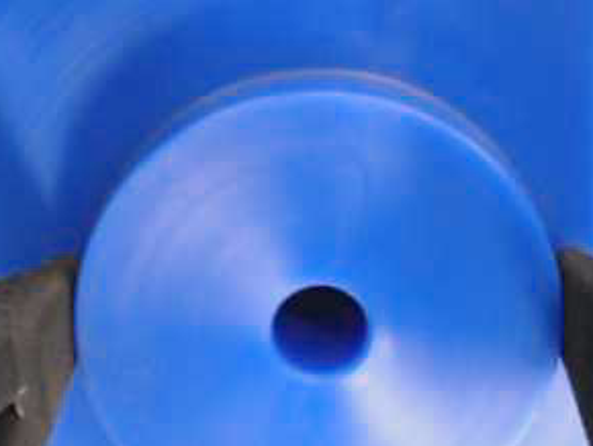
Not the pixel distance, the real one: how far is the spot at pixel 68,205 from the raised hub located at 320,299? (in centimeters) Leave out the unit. 3.4
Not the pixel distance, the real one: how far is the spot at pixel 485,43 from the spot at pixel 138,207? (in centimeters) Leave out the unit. 4.7
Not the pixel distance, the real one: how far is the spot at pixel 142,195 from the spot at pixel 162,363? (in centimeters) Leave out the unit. 2.1
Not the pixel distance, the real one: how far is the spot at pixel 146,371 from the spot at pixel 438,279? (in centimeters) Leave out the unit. 3.7
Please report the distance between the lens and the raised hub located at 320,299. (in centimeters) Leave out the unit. 16.8
